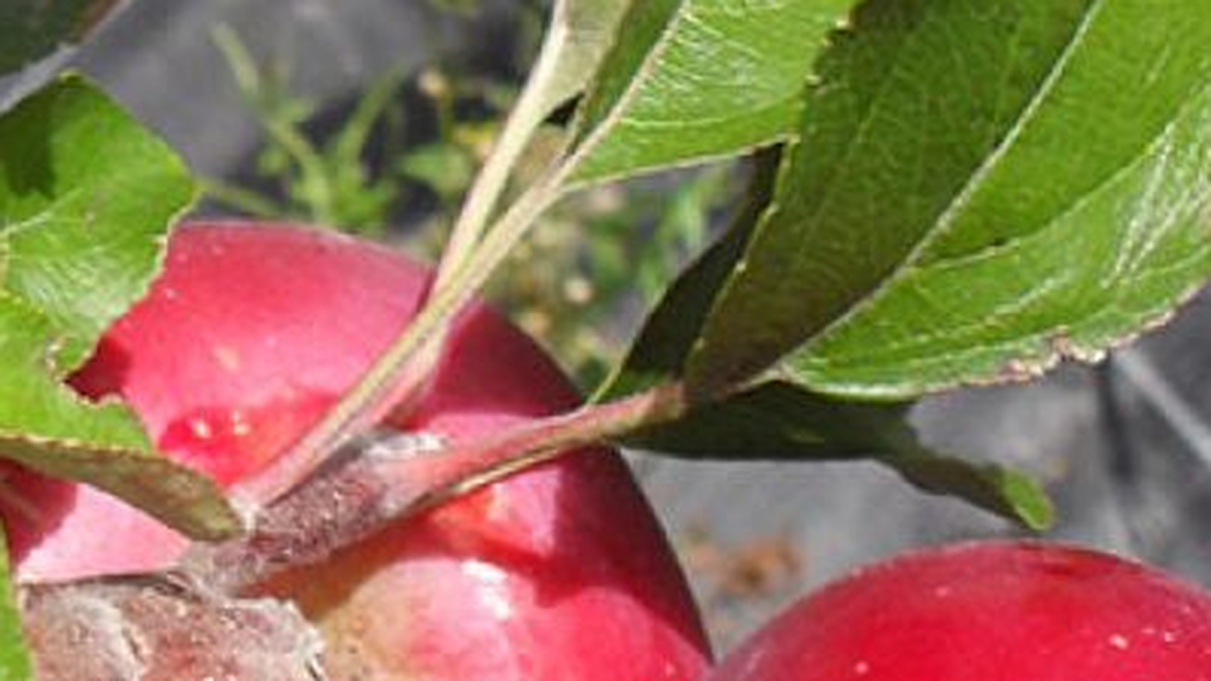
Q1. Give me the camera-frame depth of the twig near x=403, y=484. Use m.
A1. Approximately 0.285 m

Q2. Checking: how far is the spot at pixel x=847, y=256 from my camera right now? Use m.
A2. Approximately 0.277 m

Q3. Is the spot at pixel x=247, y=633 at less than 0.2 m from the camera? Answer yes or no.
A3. No

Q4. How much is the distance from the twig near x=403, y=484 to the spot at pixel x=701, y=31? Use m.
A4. Approximately 0.035 m

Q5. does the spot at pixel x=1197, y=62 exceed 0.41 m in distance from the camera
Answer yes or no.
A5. No

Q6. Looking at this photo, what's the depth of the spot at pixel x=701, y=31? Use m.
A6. Approximately 0.279 m

